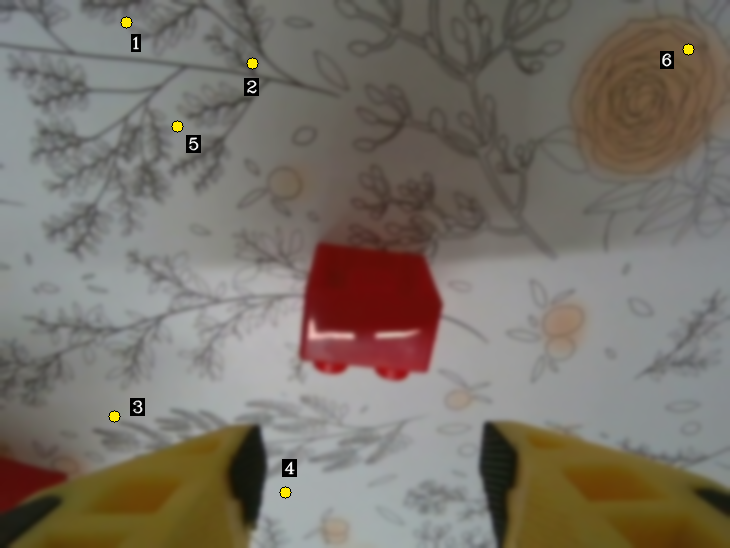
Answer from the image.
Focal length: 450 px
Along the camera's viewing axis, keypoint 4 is 16 centimeters out.
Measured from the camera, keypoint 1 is 11 centimeters away.
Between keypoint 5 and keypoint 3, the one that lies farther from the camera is keypoint 3.
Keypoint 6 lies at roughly 11 centimeters from the camera.
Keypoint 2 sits 11 centimeters from the camera.
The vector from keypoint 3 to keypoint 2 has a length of 12 centimeters.
